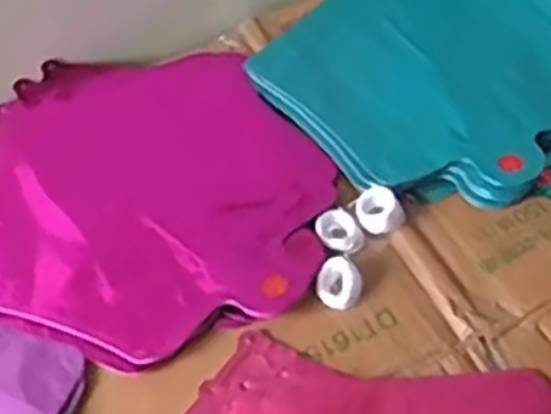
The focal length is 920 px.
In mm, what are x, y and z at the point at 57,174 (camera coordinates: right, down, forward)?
(-144, -22, 630)

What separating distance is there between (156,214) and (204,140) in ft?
0.23

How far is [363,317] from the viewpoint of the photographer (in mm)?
533

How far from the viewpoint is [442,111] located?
2.028ft

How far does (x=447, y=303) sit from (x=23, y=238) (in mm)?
270

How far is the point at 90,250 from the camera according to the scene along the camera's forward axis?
1.925ft

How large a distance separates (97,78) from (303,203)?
0.725 feet

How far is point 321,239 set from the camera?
56.3cm

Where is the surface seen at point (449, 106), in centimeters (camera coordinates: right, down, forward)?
(11.8, -6.8, 62.1)

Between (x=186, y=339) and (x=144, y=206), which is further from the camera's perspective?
(x=144, y=206)

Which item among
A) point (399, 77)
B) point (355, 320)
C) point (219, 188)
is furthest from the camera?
point (399, 77)

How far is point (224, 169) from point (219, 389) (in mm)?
154

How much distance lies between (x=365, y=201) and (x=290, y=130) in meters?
0.09

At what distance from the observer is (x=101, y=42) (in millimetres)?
715

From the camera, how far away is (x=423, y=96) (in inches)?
24.94

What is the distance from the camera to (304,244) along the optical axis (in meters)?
0.56

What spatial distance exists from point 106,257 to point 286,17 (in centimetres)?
25.5

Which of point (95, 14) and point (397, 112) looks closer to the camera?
point (397, 112)

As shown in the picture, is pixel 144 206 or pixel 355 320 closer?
pixel 355 320

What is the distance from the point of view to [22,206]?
2.029ft

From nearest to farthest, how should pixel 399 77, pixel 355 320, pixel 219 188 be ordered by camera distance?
pixel 355 320 → pixel 219 188 → pixel 399 77

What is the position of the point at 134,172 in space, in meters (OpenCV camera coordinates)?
(-0.092, -0.023, 0.617)

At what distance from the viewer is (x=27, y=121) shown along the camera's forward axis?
679 mm
